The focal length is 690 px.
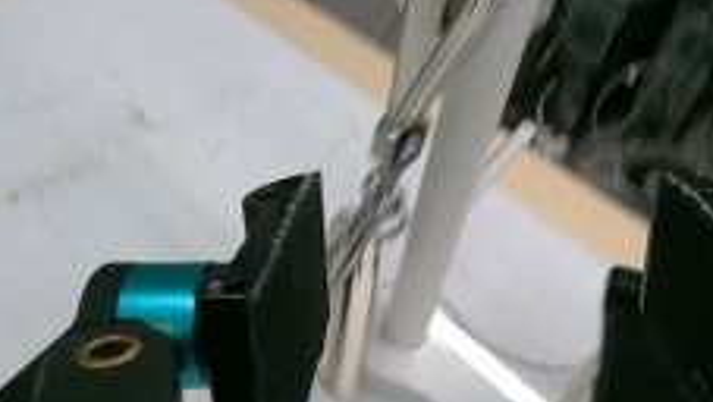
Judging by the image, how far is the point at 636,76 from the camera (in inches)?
61.39

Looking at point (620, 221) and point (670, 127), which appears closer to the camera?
point (620, 221)

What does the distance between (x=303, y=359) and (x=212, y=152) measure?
0.314 m

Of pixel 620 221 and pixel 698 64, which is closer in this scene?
pixel 620 221

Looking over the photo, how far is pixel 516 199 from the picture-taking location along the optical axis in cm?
41.4

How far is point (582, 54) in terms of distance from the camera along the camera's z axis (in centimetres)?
150.3

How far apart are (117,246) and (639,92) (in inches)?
58.96

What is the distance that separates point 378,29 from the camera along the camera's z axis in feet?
5.939

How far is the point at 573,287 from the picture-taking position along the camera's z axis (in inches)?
13.97

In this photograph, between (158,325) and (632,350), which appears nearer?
(158,325)

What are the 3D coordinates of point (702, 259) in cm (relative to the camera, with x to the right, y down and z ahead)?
(4.8, 0.8, 9.0)

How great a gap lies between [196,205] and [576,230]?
0.716ft

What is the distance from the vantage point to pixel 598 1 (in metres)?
1.438

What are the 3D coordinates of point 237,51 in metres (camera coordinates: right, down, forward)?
(-0.078, -0.098, 0.478)

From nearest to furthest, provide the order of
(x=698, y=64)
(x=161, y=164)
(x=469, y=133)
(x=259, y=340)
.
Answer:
1. (x=259, y=340)
2. (x=469, y=133)
3. (x=161, y=164)
4. (x=698, y=64)

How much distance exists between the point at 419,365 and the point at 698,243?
0.694ft

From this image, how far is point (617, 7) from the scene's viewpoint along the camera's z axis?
4.606 ft

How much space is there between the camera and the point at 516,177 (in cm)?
43.5

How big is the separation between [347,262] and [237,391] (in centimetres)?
16.4

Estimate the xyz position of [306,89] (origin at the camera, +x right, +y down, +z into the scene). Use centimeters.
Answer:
(-3.1, -7.1, 45.7)

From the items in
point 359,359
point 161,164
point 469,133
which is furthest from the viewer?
point 161,164

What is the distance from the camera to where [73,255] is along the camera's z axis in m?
0.330
